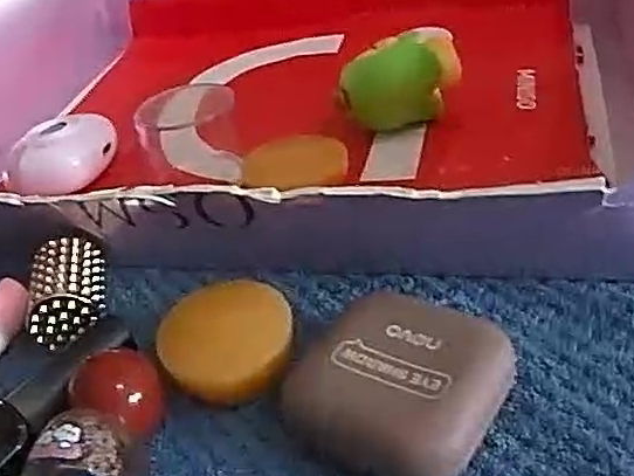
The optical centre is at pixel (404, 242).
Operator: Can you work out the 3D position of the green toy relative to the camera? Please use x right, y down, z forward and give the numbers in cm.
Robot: -0.4, -6.9, 26.2
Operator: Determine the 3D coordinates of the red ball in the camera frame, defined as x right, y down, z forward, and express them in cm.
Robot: -7.2, 3.0, 16.6
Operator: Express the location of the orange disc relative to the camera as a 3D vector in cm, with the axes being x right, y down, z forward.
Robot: -3.9, -3.6, 24.1
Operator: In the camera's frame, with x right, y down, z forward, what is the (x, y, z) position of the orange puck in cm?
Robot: -4.8, 1.9, 18.0
